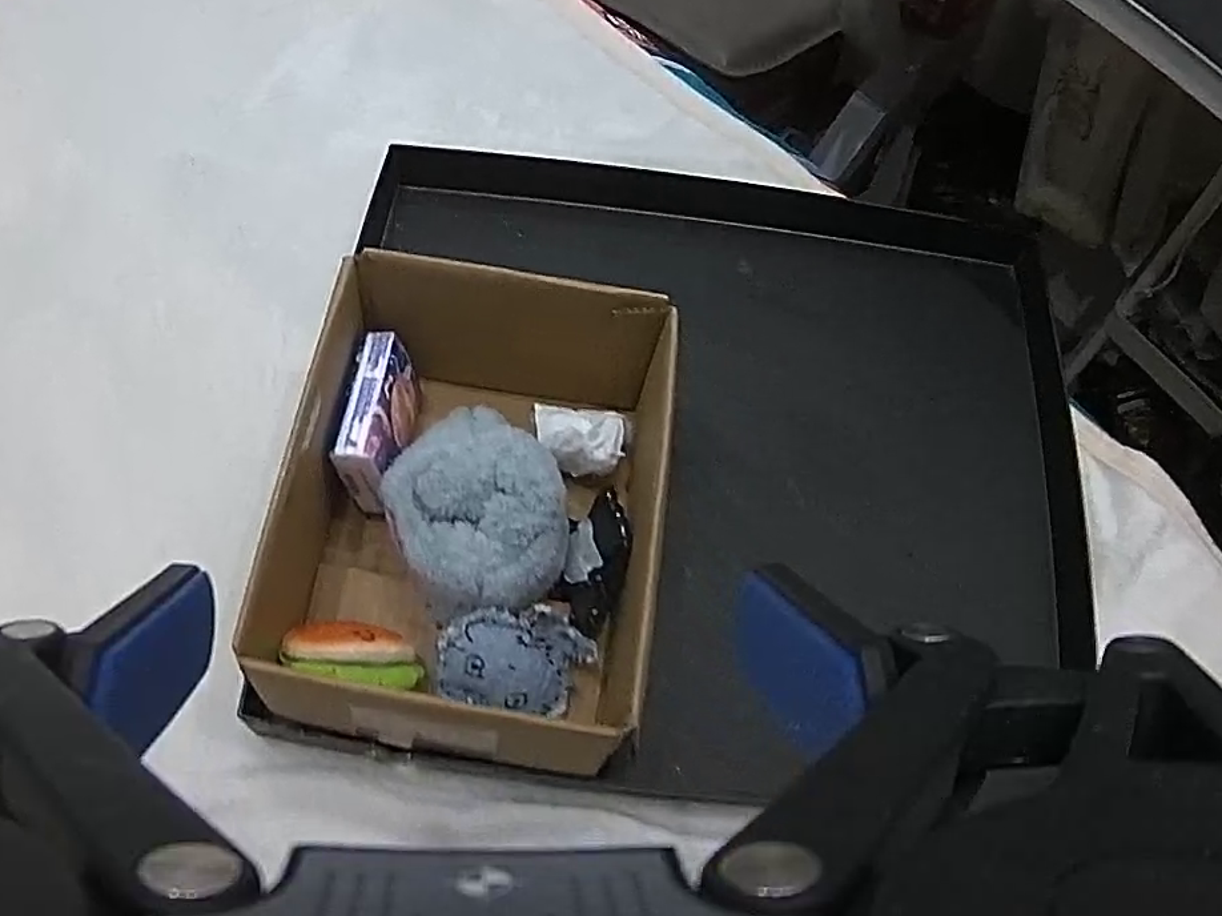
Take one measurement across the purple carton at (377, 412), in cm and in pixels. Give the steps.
Physical size ≈ 8.0 cm
Edge pixels: (354, 502), (397, 335)
Size in the image = sqrt((397 - 354)^2 + (502 - 335)^2) = 172 px
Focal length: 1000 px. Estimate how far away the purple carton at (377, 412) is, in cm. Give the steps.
Distance = focal length * physical size / size in the image = 1000 * 8.0 / 172 = 46.5 cm
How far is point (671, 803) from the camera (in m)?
0.40
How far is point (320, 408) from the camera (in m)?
0.42
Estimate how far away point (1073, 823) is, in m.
0.06
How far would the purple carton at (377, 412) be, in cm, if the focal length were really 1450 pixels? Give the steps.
Distance = focal length * physical size / size in the image = 1450 * 8.0 / 172 = 67.4 cm
